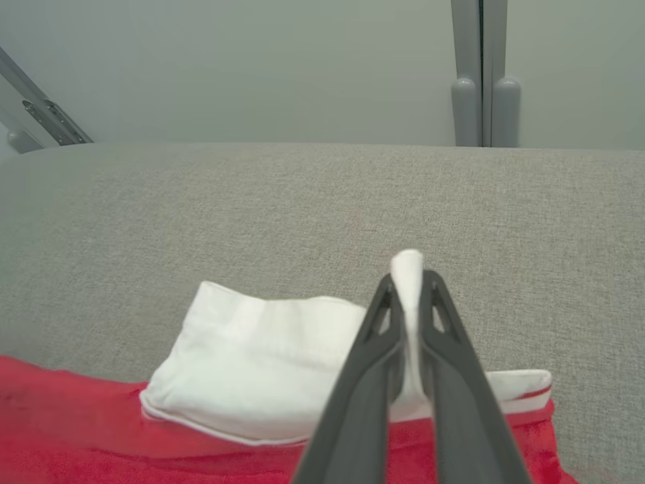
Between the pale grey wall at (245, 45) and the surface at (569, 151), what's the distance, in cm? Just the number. 58.0
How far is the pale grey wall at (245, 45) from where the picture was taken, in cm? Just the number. 69.5
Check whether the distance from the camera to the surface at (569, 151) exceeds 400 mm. No
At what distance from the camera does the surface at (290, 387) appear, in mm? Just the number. 128
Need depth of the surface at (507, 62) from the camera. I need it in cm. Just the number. 53.5
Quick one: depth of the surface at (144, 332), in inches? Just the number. 11.3
